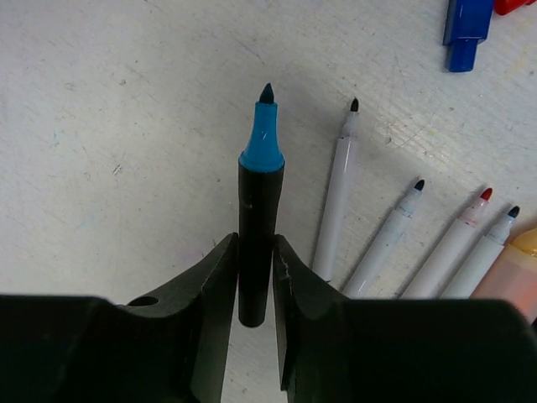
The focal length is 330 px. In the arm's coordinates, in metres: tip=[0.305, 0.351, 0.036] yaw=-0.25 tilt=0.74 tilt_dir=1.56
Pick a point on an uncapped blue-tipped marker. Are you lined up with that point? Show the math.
Uncapped blue-tipped marker: pixel (259, 197)
Where the gripper would land if lowered straight down: (254, 242)
Offset right in the picture ≈ 0.011 m
Offset up in the picture ≈ 0.026 m
Picture right, in the arm's axes = (cos(yaw), sin(yaw)) = (cos(-0.25), sin(-0.25)) = (0.969, -0.247)
Picture up, in the arm's axes = (-sin(yaw), cos(yaw)) = (0.247, 0.969)
Move = offset right × picture right + offset up × picture up = 0.011 × (0.969, -0.247) + 0.026 × (0.247, 0.969) = (0.017, 0.022) m
Target = tip + move = (0.305, 0.351) + (0.017, 0.022) = (0.322, 0.373) m
Length of the move = √(0.017² + 0.022²) = 0.028 m
Lined up (within 0.02 m)? 0.028 ≥ 0.02, so no
